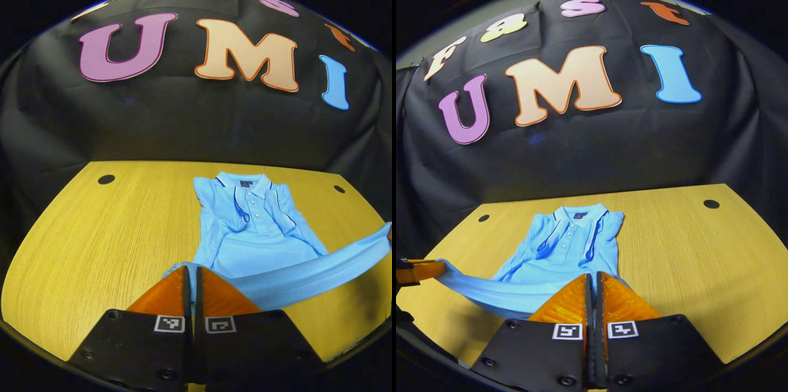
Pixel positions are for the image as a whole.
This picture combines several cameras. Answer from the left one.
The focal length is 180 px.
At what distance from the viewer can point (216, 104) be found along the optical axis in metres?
0.44

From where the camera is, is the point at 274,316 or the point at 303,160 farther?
the point at 303,160

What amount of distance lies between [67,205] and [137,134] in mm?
318

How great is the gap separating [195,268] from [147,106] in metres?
0.49

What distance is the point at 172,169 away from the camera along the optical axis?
53.2 cm

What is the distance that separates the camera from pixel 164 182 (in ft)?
1.53

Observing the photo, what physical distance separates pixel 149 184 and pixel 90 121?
0.32m

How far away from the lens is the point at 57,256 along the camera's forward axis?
24.3cm

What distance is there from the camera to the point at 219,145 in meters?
0.54

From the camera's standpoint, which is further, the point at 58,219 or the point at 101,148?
the point at 101,148

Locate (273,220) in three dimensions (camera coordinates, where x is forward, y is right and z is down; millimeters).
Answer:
(352, 170, 61)

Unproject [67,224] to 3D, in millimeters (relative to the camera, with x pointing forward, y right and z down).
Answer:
(315, -293, 73)

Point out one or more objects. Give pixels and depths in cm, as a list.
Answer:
- light blue polo shirt (253, 229): 33.3 cm
- black cloth wall (185, 125): 48.5 cm
- wooden table (103, 239): 29.5 cm

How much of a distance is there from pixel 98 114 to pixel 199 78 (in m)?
0.32

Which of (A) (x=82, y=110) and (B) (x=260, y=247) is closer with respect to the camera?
(B) (x=260, y=247)

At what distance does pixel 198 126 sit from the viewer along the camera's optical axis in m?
0.49

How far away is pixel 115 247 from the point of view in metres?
0.28

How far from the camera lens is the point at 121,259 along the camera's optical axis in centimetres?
26.5
